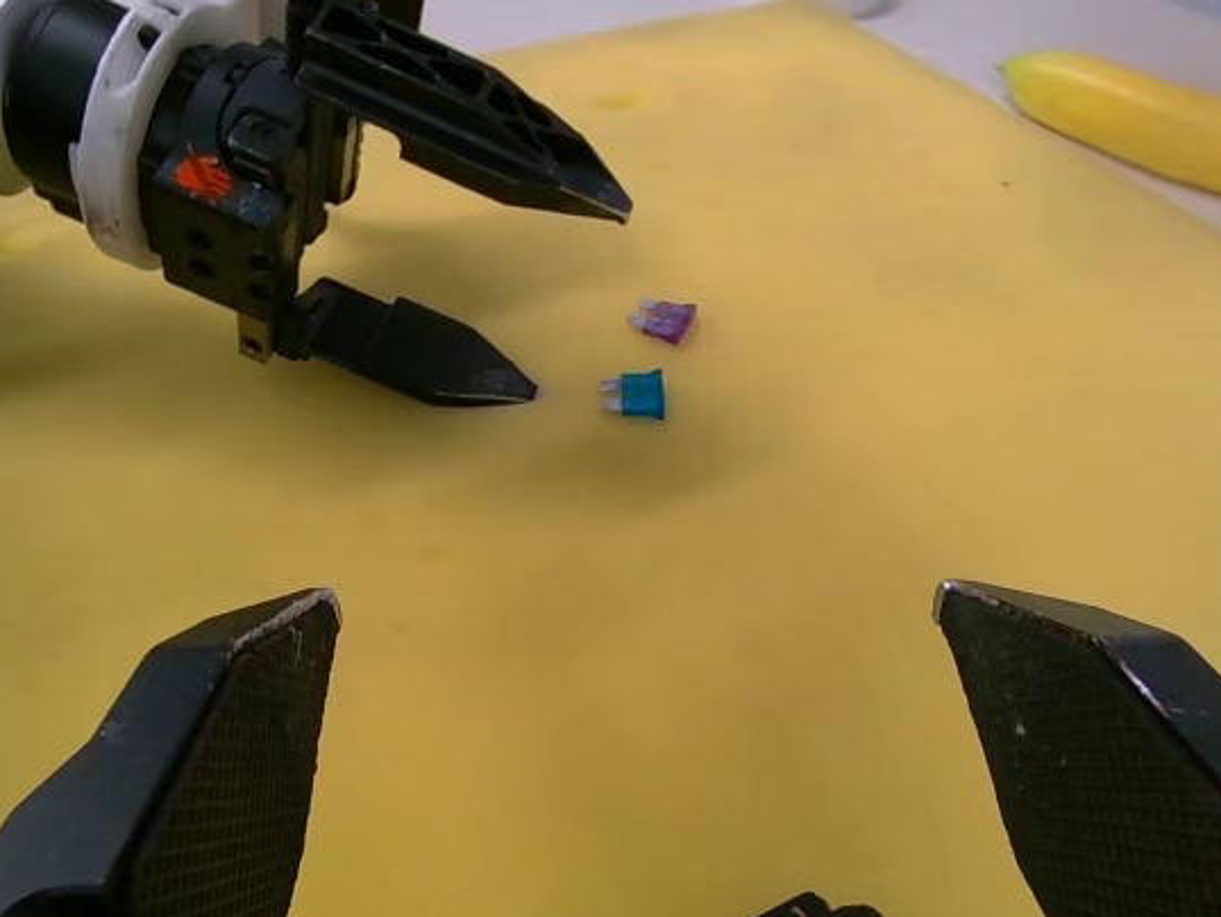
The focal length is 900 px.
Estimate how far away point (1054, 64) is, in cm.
44.9
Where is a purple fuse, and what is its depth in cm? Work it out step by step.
Position in the image: (663, 321)
Opposite edges: (632, 317), (691, 325)
Apparent size = √((691 - 632)² + (325 - 317)²) = 60 px
True size ≈ 1.8 cm
Distance from the camera = focal length · true size / apparent size = 900 · 1.8 / 60 = 27.0 cm
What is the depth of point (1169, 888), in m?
0.07
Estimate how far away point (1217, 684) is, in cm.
7.0
